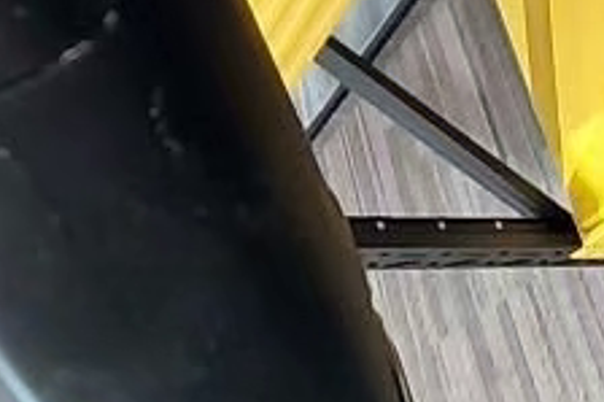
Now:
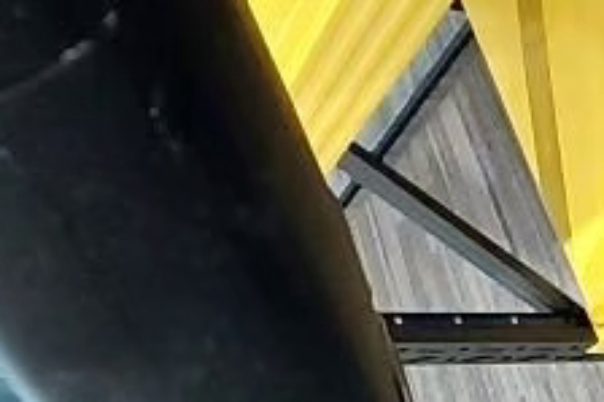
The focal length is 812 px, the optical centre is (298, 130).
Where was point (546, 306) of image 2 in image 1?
[531, 211]
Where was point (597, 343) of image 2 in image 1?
[581, 248]
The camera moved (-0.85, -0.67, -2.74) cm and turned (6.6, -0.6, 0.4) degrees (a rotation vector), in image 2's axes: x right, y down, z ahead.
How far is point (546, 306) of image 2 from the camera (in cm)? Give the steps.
Match in image 1: (531, 211)
Lens distortion: small
Without the rotation = (531, 211) rotated by (-6.6, 0.6, -0.4) degrees = (546, 306)
Shift in x = 546 - 546 = 0 px, too small to triangulate
Estimated depth: about 68.5 cm
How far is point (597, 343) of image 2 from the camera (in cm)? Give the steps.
Match in image 1: (581, 248)
Lens distortion: small
Without the rotation = (581, 248) rotated by (-6.6, 0.6, -0.4) degrees = (599, 344)
Shift in x = 599 - 597 = 2 px, too small to triangulate
Estimated depth: about 65.6 cm
